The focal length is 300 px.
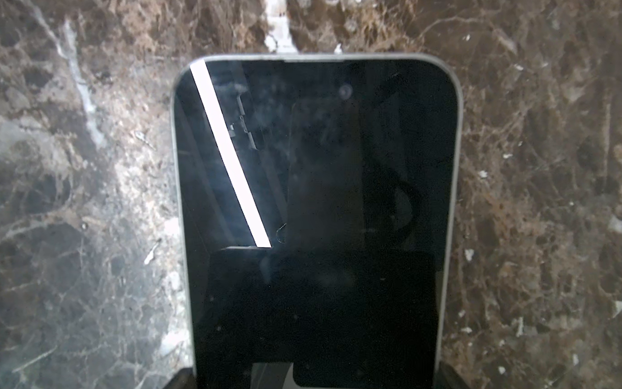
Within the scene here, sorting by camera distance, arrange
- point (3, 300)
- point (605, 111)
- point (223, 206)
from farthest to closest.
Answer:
point (605, 111), point (3, 300), point (223, 206)

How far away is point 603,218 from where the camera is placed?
0.448ft

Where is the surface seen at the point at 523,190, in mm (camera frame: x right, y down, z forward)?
(95, -1, 134)

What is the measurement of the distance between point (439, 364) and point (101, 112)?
146 mm

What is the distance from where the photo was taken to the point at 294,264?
8.1 centimetres

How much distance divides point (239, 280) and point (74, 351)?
0.294 ft

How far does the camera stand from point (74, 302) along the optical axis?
0.119 meters

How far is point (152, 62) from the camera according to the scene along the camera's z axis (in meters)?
0.123

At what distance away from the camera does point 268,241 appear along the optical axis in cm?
8.0

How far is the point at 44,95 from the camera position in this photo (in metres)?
0.119

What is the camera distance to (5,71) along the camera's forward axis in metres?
0.119

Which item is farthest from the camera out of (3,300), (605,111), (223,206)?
(605,111)

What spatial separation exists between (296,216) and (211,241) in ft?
0.078

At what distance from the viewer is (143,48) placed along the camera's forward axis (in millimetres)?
122

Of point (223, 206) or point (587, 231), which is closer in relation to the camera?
point (223, 206)

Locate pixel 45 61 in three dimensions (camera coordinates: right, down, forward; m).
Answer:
(-0.102, -0.047, 0.120)

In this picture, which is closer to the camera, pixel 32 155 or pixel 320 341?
pixel 320 341

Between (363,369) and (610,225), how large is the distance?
0.138m

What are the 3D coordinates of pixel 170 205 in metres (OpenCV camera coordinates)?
(-0.056, 0.004, 0.122)

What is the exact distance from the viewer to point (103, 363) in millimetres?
119

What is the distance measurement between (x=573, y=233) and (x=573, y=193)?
0.68 inches

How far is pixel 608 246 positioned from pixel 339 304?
0.461 feet

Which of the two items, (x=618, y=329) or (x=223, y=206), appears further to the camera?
(x=618, y=329)
